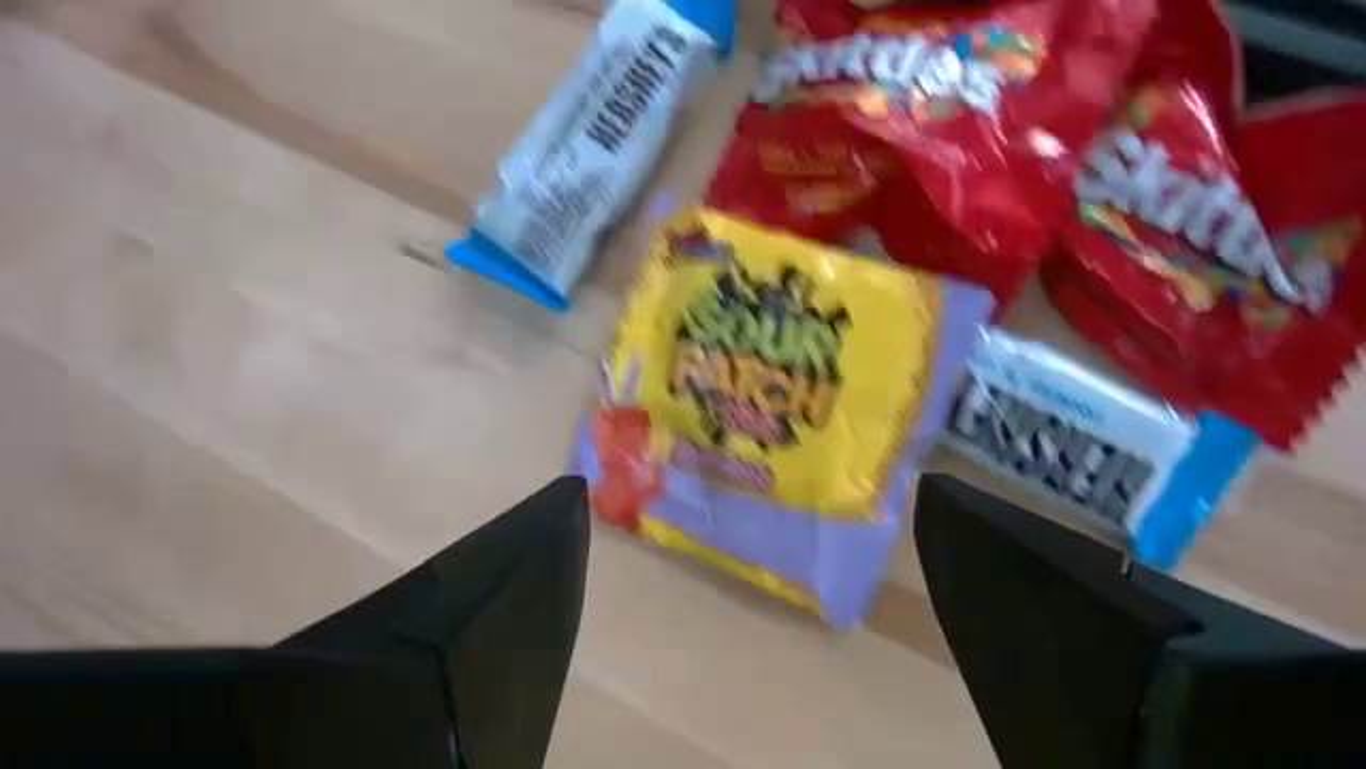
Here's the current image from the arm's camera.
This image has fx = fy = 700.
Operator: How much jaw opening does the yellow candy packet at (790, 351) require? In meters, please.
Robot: 0.076 m.
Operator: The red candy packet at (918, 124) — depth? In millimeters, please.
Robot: 142 mm.
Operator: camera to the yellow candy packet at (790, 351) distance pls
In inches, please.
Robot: 6.1 in.
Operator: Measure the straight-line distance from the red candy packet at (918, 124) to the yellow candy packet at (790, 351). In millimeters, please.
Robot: 54 mm.
